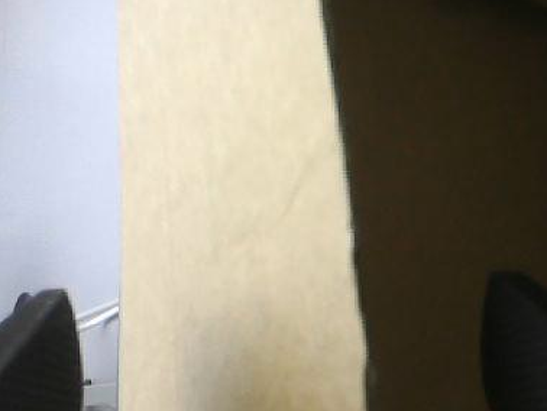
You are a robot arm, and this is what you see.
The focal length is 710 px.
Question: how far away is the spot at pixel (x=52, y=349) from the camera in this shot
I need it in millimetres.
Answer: 108 millimetres

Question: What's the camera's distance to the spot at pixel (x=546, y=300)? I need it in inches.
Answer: 4.2 inches

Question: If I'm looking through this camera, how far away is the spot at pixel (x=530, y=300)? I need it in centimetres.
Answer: 10.5 centimetres

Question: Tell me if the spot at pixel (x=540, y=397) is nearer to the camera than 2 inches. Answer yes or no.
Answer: no

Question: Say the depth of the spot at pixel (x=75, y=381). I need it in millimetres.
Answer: 119 millimetres

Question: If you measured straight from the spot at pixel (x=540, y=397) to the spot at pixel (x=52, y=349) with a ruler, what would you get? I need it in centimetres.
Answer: 6.9 centimetres

